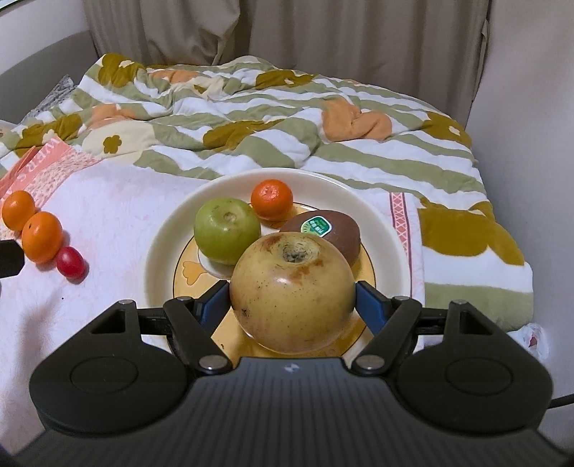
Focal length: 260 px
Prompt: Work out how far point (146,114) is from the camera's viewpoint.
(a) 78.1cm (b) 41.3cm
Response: (a) 78.1cm

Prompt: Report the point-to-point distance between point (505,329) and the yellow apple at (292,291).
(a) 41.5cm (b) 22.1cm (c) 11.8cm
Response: (a) 41.5cm

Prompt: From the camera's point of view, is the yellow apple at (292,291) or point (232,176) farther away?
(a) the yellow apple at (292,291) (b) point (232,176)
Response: (b) point (232,176)

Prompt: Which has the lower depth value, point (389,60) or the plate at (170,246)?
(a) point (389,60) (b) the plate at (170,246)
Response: (b) the plate at (170,246)

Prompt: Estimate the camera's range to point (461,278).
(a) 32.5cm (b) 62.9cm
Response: (a) 32.5cm

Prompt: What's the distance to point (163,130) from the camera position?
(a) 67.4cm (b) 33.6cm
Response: (a) 67.4cm

